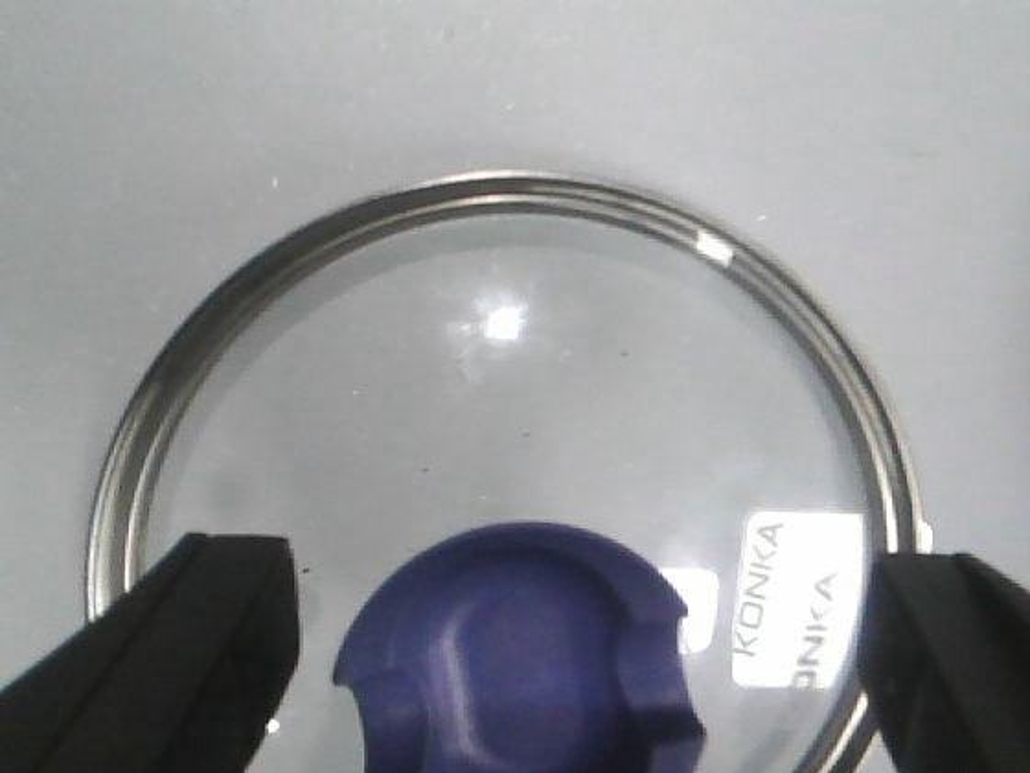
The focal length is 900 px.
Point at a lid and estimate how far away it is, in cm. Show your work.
Pixel: (504, 348)
Opposite edges: (92, 530), (916, 525)
Apparent span = sqrt((916 - 92)^2 + (530 - 525)^2) = 824 px
Real span ≈ 17.1 cm
Depth = focal length * real span / apparent span = 900 * 17.1 / 824 = 18.7 cm
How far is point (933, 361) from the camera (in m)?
0.198
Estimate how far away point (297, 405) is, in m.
0.184
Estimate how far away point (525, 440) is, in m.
0.191
